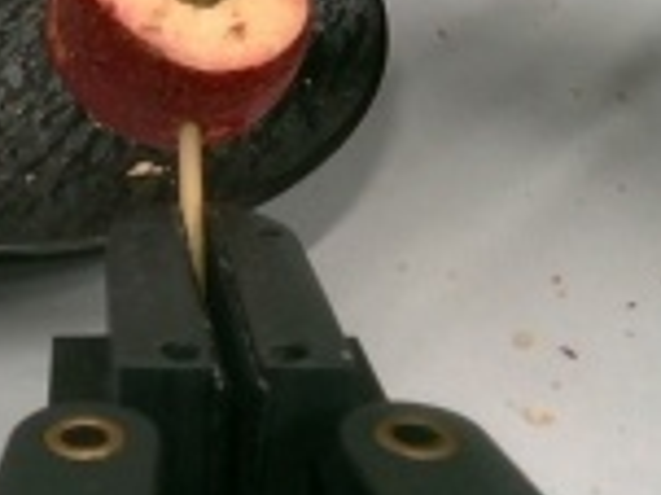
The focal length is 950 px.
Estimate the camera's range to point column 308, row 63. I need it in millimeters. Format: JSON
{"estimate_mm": 231}
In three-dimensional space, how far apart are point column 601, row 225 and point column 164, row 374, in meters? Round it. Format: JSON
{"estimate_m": 0.19}
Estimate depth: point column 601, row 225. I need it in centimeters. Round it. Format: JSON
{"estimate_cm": 25}
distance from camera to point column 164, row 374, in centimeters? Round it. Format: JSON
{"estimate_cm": 8}
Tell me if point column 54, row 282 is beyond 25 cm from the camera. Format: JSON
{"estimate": false}
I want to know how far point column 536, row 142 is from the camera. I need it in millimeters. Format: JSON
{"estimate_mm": 266}
